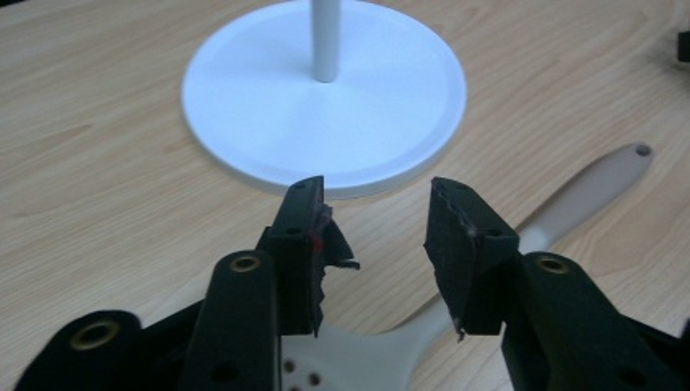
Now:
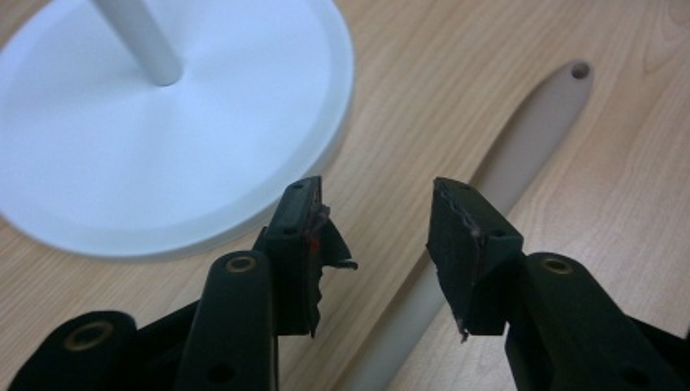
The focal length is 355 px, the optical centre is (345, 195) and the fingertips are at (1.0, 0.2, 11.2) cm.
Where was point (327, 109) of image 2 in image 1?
[440, 128]
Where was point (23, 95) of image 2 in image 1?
[223, 62]
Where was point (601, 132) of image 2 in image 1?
[653, 200]
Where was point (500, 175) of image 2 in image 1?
[562, 209]
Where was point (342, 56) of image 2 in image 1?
[458, 95]
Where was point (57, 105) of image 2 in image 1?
[244, 74]
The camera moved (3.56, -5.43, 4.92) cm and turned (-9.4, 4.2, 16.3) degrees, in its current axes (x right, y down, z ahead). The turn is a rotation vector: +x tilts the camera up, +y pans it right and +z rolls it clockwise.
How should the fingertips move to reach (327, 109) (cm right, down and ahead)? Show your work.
Match in image 1: (440, 128)
Lens distortion: small
With the camera's turn undone = (440, 128) rotated by (9.4, -4.2, -16.3) degrees = (385, 46)
Disparity in y = 46 - 109 = -63 px
Pixels from centre = 46 - 195 = -149 px
Depth = (focal length × move down - pixels from centre × move ahead) / disparity = (355 × (-5.43) - (-149) × 4.92) / (-63) = (-1927.65 - (-733.08)) / (-63) = -1194.57 / (-63) = 19.0 cm
Right of the camera = (x - centre x) × depth / focal length = (327 - 345) × 19.0 / 355 = -1.0 cm
Down from the camera = (y - centre y) × depth / focal length = (109 - 195) × 19.0 / 355 = -4.6 cm
From the fingertips = (right, down, depth) - fingertips = (-1.0, -4.6, 19.0) - (1.0, 0.2, 11.2) = (-2.0, -4.8, 7.8) cm
Between the fingers? no
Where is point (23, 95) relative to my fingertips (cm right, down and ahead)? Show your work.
Match in image 1: (223, 62)
Lens distortion: small
With the camera's turn undone = (223, 62) rotated by (9.4, -4.2, -16.3) degrees = (138, 35)
Disparity in x = 138 - 23 = 115 px
Pixels from centre = 138 - 345 = -207 px
Depth = (focal length × move right - pixels from centre × move ahead) / disparity = (355 × 3.56 - (-207) × 4.92) / 115 = (1263.8 - (-1018.44)) / 115 = 2282.24 / 115 = 19.8 cm
Right of the camera ≈ -18.1 cm
Down from the camera ≈ -5.7 cm
From the fingertips = (right, down, depth) - fingertips = (-18.1, -5.7, 19.8) - (1.0, 0.2, 11.2) = (-19.1, -5.9, 8.6) cm
Between the fingers? no
